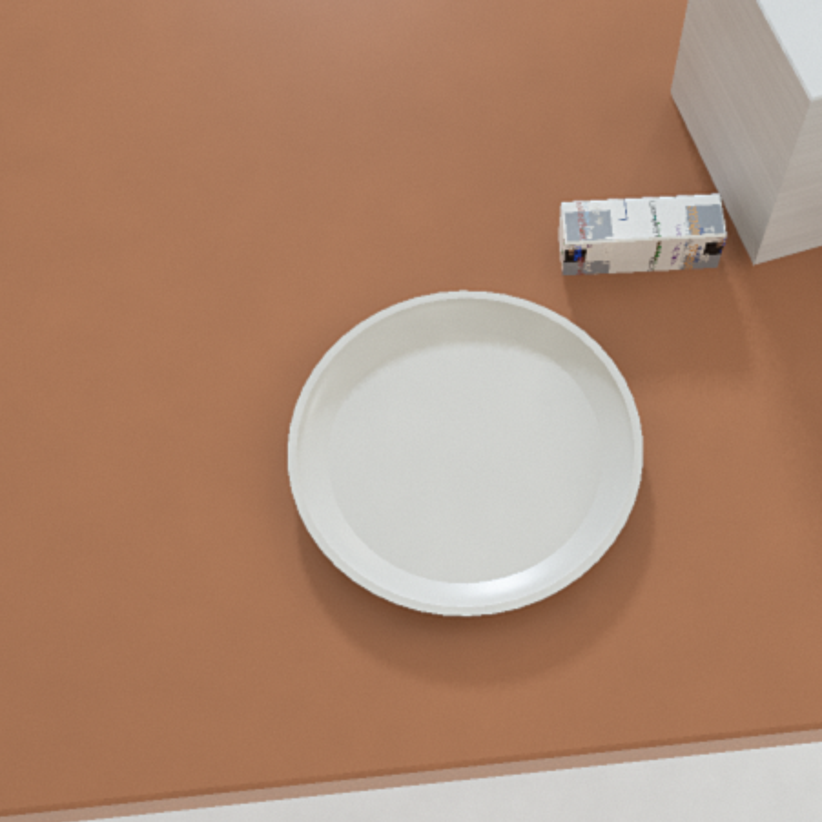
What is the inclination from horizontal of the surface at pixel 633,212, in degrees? 0
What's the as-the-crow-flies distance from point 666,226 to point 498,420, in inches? 3.9
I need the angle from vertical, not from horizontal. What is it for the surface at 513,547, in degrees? 90
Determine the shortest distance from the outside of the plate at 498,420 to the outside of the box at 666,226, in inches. 0.8
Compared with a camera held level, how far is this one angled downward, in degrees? 64
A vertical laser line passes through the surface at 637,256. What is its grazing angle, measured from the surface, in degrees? 0
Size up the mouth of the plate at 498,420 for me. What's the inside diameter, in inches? 4.9
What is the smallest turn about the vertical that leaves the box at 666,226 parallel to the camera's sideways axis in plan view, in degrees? 2
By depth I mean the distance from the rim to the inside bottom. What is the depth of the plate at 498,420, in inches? 0.3
